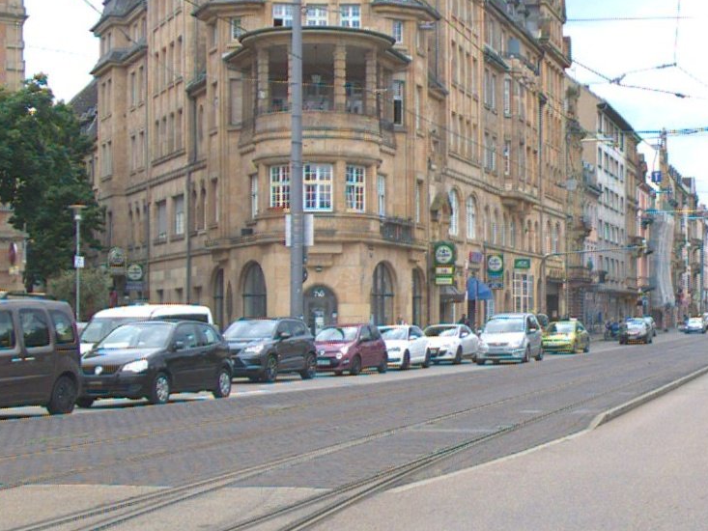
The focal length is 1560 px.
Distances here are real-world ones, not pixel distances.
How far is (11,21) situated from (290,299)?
47.3ft

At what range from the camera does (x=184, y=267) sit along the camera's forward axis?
78310mm

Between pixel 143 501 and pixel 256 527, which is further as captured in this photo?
pixel 143 501

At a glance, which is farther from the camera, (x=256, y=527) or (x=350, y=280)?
(x=350, y=280)

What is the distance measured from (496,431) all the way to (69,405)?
750cm

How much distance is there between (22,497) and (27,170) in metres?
37.4

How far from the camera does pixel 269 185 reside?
2484 inches

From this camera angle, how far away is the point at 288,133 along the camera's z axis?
62.1m

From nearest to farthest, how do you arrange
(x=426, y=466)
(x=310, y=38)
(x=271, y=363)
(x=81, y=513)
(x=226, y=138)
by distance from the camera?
(x=81, y=513) → (x=426, y=466) → (x=271, y=363) → (x=310, y=38) → (x=226, y=138)

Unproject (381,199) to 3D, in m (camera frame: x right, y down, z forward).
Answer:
(1.19, -2.71, 67.65)

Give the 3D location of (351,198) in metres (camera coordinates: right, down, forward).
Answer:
(-0.09, -2.56, 62.74)

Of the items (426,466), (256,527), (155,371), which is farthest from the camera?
(155,371)

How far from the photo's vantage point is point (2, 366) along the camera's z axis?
2301 centimetres

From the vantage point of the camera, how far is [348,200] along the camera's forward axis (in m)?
62.5

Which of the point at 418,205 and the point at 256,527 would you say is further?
the point at 418,205

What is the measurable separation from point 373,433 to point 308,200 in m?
42.2

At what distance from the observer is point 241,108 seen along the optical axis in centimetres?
6865

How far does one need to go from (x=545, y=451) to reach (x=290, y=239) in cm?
3536

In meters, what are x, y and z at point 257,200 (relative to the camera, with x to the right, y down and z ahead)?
(-4.08, -2.65, 67.42)

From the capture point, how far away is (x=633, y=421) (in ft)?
75.6

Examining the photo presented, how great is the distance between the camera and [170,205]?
266 feet

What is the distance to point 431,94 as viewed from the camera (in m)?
75.7

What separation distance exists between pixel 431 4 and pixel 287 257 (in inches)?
818
